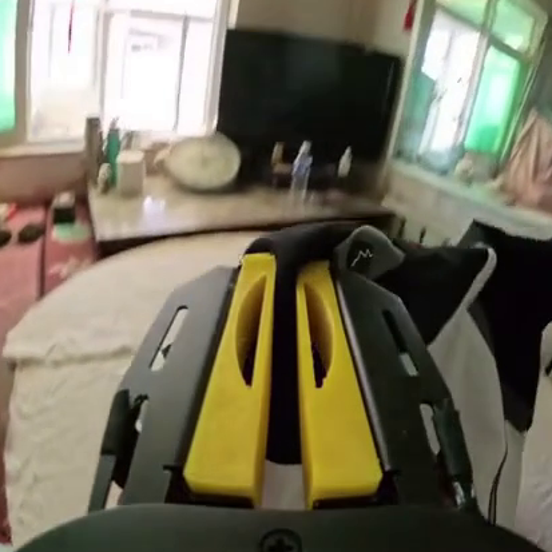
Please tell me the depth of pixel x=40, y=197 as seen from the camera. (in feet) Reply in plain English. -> Close to 4.7 feet.
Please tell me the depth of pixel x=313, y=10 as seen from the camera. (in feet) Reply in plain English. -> Close to 5.0 feet.
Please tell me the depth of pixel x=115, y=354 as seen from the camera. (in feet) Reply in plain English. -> Close to 2.4 feet.
